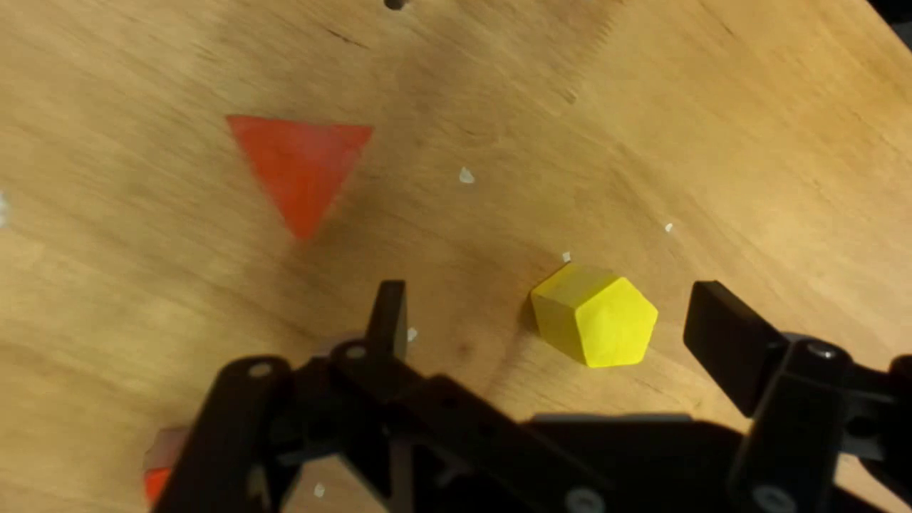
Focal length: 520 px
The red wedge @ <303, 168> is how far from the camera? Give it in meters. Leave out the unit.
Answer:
0.21
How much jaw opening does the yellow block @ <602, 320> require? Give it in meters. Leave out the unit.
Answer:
0.05
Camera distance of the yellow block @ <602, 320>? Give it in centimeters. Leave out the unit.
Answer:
21
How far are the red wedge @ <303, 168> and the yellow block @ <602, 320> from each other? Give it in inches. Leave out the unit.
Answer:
5
